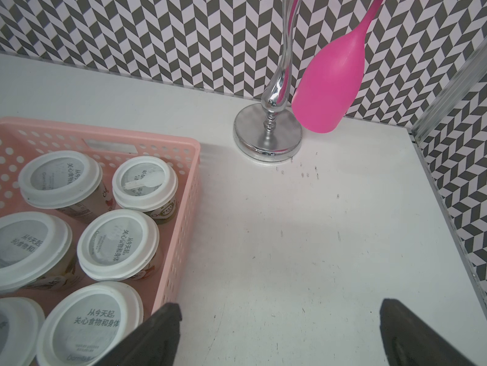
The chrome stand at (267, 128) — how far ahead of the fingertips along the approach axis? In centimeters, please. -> Around 36.9 cm
